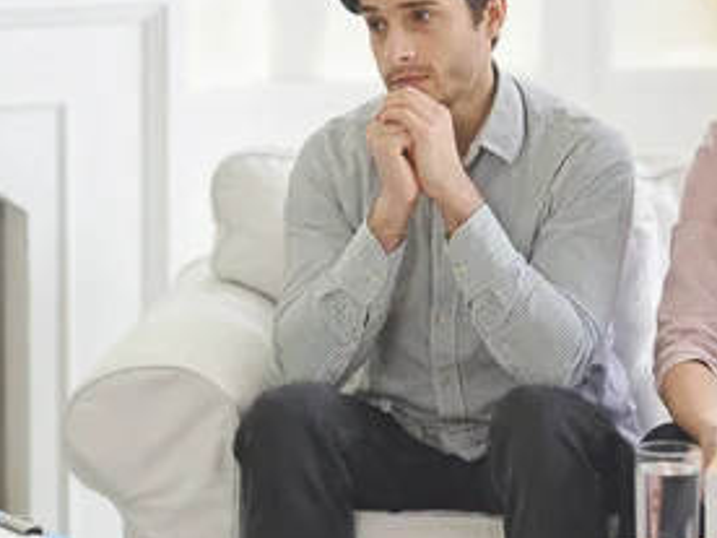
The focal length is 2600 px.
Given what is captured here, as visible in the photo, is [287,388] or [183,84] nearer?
[287,388]

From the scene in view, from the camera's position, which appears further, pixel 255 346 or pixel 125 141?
pixel 125 141

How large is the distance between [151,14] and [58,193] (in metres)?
0.33

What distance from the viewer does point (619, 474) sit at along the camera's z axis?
3179 mm

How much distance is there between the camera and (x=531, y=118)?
3.37 metres

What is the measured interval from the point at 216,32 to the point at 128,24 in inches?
21.2

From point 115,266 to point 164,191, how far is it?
151 millimetres

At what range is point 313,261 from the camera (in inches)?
132

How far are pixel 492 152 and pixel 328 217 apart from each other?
227 mm

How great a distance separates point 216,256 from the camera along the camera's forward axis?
380 centimetres

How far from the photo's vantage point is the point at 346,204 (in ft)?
11.0

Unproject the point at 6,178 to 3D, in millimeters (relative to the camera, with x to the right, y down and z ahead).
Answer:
(-575, -149, 4232)

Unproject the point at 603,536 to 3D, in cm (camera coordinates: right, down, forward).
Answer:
(29, 32, 313)

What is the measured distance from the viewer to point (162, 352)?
3.31 m

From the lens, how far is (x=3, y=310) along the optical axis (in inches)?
174

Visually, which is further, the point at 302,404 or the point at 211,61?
the point at 211,61

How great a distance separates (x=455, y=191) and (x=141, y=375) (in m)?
0.46

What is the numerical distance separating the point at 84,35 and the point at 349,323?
1180 mm

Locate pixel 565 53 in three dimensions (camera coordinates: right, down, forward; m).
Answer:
(0.39, -0.41, 4.95)

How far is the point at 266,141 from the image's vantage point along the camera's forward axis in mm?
4721

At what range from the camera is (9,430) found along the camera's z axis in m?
4.37
